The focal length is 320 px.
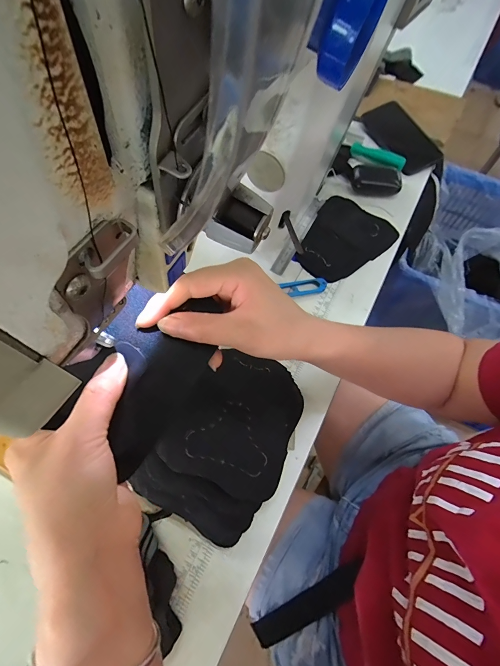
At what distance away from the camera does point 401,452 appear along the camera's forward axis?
511 millimetres

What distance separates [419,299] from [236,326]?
64.1cm

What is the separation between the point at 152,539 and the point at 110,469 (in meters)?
0.191

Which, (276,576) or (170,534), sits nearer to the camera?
(170,534)

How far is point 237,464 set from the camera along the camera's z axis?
1.024 feet

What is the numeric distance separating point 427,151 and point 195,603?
0.799m

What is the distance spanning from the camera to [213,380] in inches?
13.03

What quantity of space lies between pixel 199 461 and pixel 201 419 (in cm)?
3.8

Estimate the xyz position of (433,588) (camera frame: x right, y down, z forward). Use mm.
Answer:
(127, 177, 222)

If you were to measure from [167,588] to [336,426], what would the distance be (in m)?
0.350

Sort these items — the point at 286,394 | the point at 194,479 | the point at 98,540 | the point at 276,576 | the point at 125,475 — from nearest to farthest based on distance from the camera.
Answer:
the point at 98,540 < the point at 125,475 < the point at 194,479 < the point at 286,394 < the point at 276,576

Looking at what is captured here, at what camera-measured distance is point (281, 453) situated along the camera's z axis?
1.083 feet

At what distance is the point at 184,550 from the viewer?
0.334m

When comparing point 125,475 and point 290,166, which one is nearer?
point 125,475

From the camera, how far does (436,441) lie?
0.523m

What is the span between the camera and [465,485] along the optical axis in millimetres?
240

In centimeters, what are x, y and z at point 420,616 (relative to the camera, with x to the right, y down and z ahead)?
(11.5, 19.1, 21.6)

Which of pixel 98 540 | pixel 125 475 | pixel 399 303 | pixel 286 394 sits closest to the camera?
pixel 98 540

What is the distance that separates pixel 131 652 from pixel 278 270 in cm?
41.9

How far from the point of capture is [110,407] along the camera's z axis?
197 millimetres

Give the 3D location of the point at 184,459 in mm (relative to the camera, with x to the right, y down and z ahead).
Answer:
(-63, 123, 310)

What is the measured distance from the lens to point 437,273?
718 millimetres
